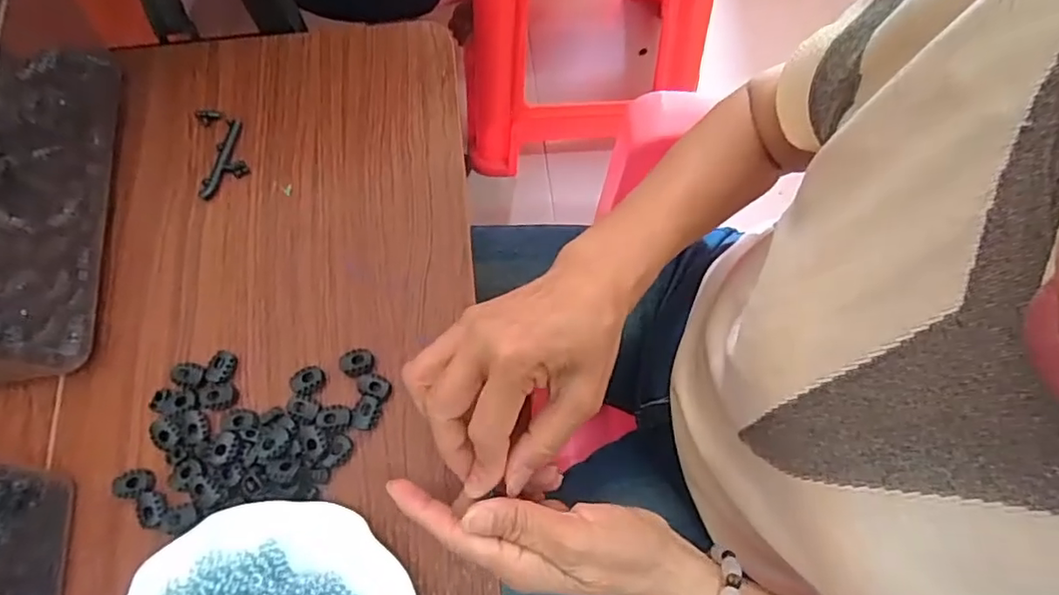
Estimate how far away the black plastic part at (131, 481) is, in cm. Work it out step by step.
Opposite edges: (111, 491), (155, 474)
True size ~ 3.0 cm
Size in the image = sqrt((155 - 111)**2 + (491 - 474)**2) = 47 px
Focal length ~ 590 px
Distance = focal length * true size / size in the image = 590 * 3.0 / 47 = 37.7 cm
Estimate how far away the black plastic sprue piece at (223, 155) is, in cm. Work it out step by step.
Opposite edges: (238, 119), (207, 201)
True size ~ 6.8 cm
Size in the image = sqrt((238 - 207)**2 + (201 - 119)**2) = 88 px
Distance = focal length * true size / size in the image = 590 * 6.8 / 88 = 45.6 cm
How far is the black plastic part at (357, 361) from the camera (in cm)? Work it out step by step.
Opposite edges: (339, 363), (375, 363)
True size ~ 2.5 cm
Size in the image = 375 - 339 = 36 px
Distance = focal length * true size / size in the image = 590 * 2.5 / 36 = 41.0 cm
